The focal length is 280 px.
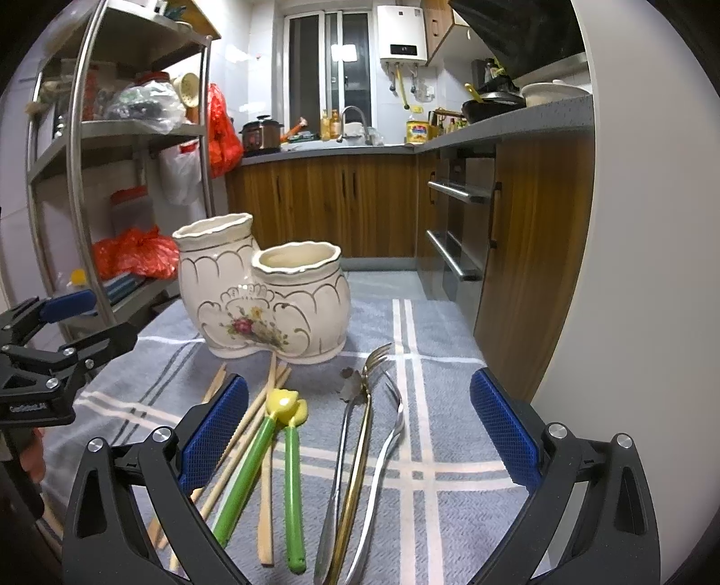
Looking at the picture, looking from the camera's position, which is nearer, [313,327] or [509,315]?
[313,327]

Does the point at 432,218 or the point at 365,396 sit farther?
the point at 432,218

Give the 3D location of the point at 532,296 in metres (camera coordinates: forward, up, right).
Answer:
(0.414, 0.002, 0.296)

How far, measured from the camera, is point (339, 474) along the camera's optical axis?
0.15 meters

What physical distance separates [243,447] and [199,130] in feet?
3.13

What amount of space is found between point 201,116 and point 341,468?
1.04m

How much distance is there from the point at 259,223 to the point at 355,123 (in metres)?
1.03

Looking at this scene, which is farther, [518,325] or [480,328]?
[480,328]

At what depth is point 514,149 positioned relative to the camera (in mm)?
414

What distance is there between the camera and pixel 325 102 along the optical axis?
184.6 centimetres

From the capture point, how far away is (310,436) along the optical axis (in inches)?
7.19

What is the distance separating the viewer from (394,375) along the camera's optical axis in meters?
0.24

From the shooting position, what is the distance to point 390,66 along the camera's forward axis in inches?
61.30

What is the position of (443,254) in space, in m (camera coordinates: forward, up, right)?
(0.856, 0.136, 0.266)

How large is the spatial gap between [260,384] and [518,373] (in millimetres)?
453

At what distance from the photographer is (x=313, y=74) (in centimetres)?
172.8

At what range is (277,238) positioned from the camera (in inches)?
66.78

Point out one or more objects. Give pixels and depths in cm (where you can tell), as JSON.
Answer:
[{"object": "cream double-cup ceramic utensil holder", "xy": [263, 297], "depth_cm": 22.4}, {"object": "white wall", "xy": [639, 225]}, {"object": "spoon", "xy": [295, 495], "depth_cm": 13.4}]
